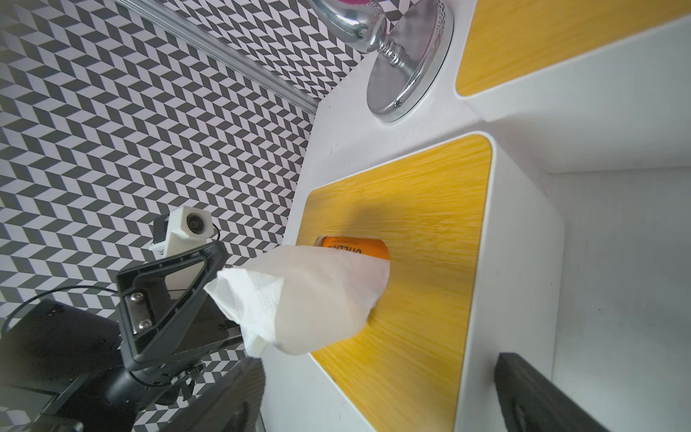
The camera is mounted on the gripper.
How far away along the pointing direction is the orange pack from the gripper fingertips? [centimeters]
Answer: 6.2cm
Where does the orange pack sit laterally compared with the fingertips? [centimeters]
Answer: 0.5cm right
